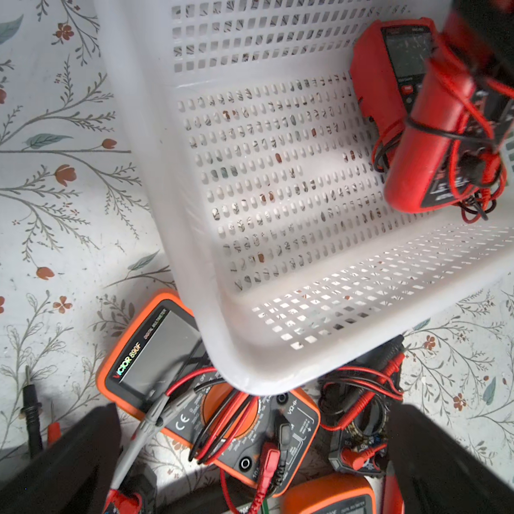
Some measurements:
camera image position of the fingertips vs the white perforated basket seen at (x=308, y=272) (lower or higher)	lower
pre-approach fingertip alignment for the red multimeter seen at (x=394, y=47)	right 132 mm; up 129 mm
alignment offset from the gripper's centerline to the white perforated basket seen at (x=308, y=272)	right 57 mm; down 50 mm
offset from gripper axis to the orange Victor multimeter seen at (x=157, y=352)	left 65 mm; down 60 mm
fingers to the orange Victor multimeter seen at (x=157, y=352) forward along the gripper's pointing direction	91 mm
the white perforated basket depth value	278 mm
